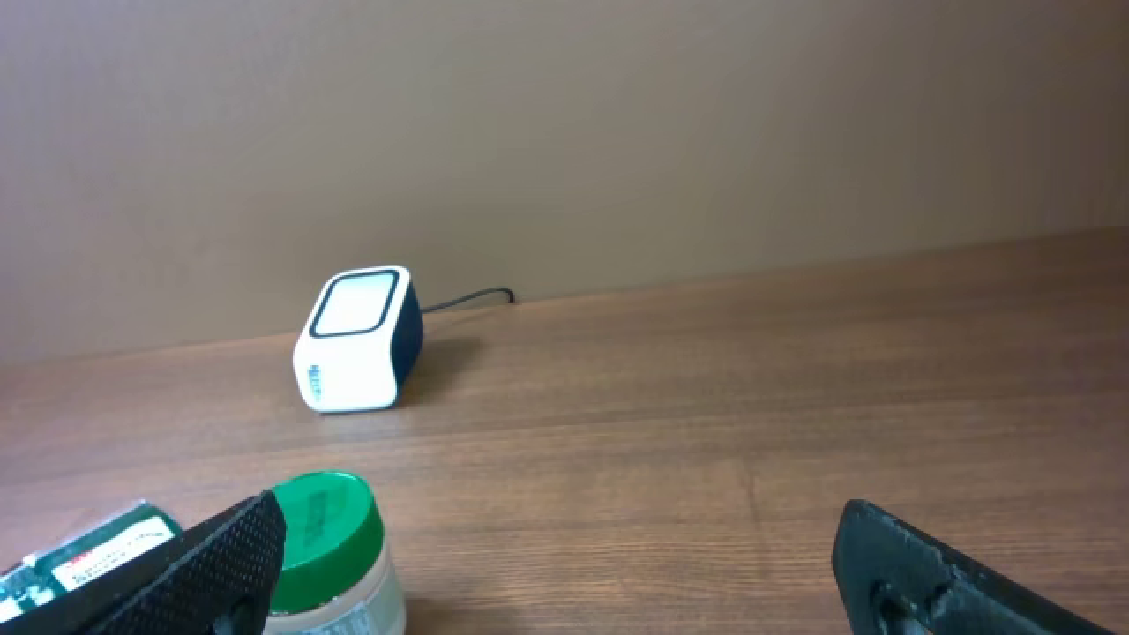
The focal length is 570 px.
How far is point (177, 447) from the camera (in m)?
0.490
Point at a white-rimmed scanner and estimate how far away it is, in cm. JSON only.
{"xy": [358, 344], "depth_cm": 47.6}
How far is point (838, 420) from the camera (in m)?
0.380
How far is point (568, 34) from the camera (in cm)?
52.6
